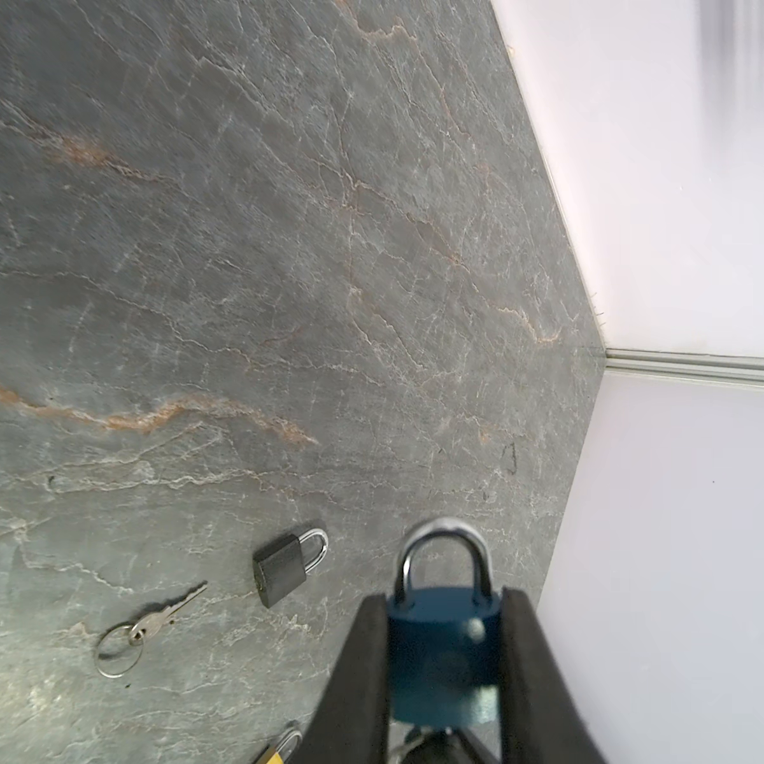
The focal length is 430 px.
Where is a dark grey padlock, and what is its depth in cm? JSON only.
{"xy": [287, 568], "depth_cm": 27.1}
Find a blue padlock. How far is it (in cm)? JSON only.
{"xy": [440, 654], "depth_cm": 7.5}
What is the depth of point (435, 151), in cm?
36.1
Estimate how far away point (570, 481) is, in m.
0.702
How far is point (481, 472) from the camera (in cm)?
47.0
